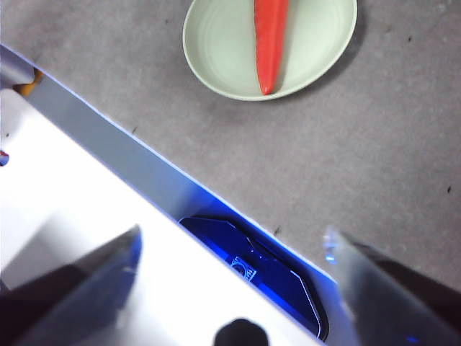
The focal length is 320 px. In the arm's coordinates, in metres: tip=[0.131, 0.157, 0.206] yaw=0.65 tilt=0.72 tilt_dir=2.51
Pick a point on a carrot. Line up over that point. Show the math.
Carrot: at (271, 40)
Going straight down, the gripper lands at: (282, 260)
Error right in the picture ~ -0.002 m
Error up in the picture ~ 0.239 m
Picture right, in the arm's axes = (cos(yaw), sin(yaw)) = (cos(0.65), sin(0.65)) = (0.796, 0.605)
Picture up, in the arm's axes = (-sin(yaw), cos(yaw)) = (-0.605, 0.796)
Move = error right * picture right + error up * picture up = -0.002 * (0.796, 0.605) + 0.239 * (-0.605, 0.796) = (-0.146, 0.189) m
New position = tip + move = (0.131, 0.157) + (-0.146, 0.189) = (-0.015, 0.346) m
Length of the move = sqrt((-0.146)**2 + 0.189**2) = 0.239 m
Lined up to begin with (within 0.02 m)? 0.239 >= 0.02, so no
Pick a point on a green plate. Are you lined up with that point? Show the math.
Green plate: at (217, 50)
Going straight down, the gripper lands at: (282, 260)
Error right in the picture ~ -0.072 m
Error up in the picture ~ 0.252 m
Picture right, in the arm's axes = (cos(yaw), sin(yaw)) = (cos(0.65), sin(0.65)) = (0.796, 0.605)
Picture up, in the arm's axes = (-sin(yaw), cos(yaw)) = (-0.605, 0.796)
Move = error right * picture right + error up * picture up = -0.072 * (0.796, 0.605) + 0.252 * (-0.605, 0.796) = (-0.210, 0.157) m
New position = tip + move = (0.131, 0.157) + (-0.210, 0.157) = (-0.079, 0.314) m
Length of the move = sqrt((-0.210)**2 + 0.157**2) = 0.262 m
Lined up (within 0.02 m)? 0.262 >= 0.02, so no
